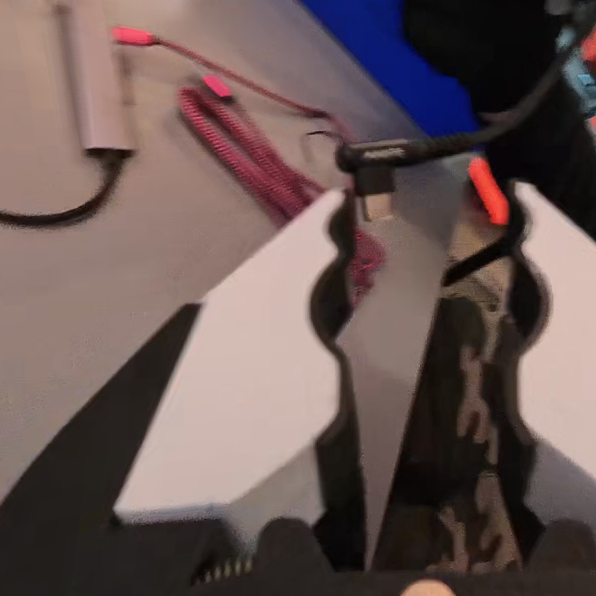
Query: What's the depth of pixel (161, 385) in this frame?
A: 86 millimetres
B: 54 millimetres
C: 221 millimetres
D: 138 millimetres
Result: A: 86 millimetres
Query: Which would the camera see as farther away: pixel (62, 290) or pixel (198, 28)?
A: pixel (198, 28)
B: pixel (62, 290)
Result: A: pixel (198, 28)
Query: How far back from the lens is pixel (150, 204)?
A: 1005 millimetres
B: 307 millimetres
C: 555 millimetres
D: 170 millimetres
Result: B: 307 millimetres
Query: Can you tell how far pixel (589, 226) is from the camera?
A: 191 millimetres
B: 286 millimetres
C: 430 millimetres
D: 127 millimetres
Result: C: 430 millimetres
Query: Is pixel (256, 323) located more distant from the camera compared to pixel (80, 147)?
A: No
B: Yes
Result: A: No
